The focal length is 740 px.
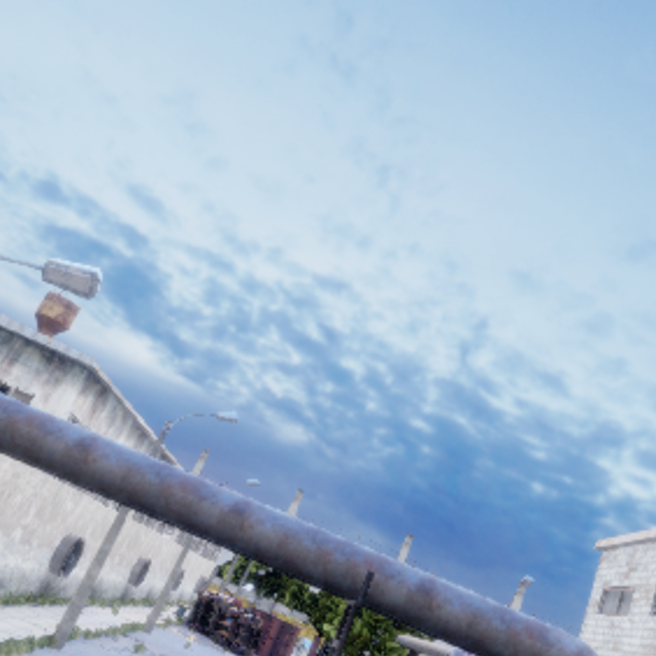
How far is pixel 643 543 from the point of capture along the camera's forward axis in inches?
1009

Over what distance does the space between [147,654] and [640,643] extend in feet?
71.1

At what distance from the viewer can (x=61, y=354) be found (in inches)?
1237

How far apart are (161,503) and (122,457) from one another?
69 cm

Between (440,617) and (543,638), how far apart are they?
1129 mm

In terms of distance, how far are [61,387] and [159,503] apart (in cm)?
2446

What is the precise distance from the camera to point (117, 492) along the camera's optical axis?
827cm

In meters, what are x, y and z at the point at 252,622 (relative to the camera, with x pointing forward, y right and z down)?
(51.86, -5.15, 20.81)

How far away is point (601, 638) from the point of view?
25903 millimetres

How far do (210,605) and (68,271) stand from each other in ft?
163

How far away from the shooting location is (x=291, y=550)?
316 inches

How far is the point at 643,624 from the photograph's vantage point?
913 inches

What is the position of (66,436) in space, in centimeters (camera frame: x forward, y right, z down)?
(840, -288, 124)

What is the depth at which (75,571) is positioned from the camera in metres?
40.6

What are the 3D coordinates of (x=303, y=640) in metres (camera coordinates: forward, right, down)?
(73.57, -2.24, 31.51)

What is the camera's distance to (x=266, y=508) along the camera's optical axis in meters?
8.30

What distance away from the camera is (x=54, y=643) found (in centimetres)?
2670
